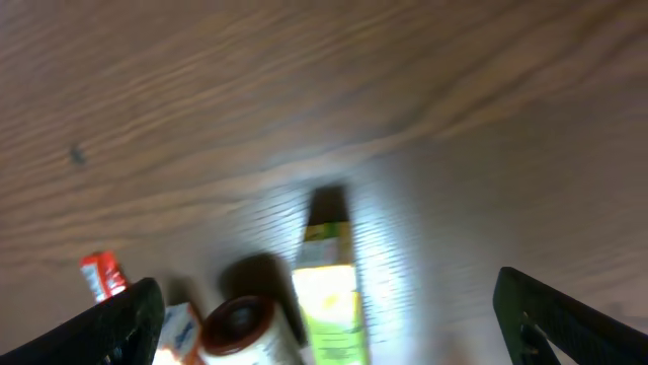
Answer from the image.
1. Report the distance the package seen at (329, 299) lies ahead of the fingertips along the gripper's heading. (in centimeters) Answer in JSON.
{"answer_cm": 9.1}
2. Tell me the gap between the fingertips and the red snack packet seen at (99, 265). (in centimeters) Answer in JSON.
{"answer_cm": 27.7}
